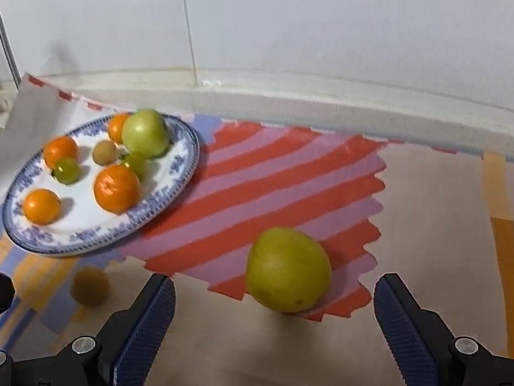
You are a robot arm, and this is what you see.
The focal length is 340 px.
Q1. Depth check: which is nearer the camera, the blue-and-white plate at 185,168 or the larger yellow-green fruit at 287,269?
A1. larger yellow-green fruit

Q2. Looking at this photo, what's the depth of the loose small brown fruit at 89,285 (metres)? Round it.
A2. 0.19

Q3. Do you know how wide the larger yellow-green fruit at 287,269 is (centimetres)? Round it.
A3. 5

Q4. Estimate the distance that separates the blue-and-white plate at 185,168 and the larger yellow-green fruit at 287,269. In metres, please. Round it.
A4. 0.16

